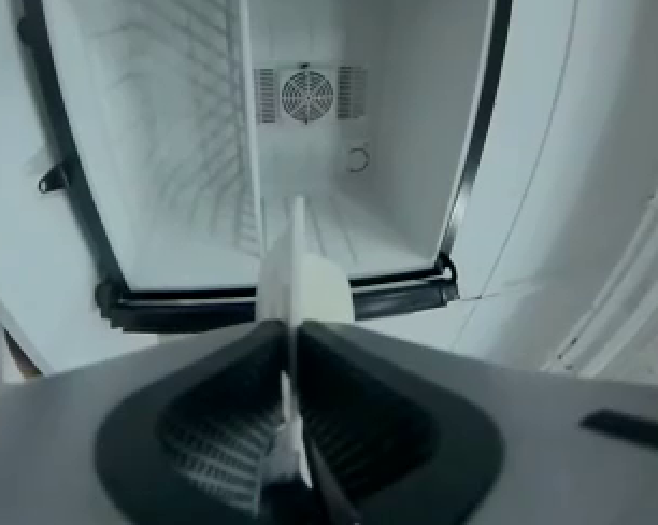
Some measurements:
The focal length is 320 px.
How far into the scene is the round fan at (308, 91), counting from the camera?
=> 44.1 cm from the camera.
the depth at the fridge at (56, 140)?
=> The depth is 23.8 cm.
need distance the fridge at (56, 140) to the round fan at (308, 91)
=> Roughly 34.9 cm in a straight line.
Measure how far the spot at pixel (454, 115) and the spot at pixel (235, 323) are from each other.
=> The distance is about 36.9 cm.
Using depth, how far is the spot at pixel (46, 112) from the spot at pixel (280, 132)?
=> About 33.9 cm.
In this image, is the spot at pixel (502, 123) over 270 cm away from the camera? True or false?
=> False.
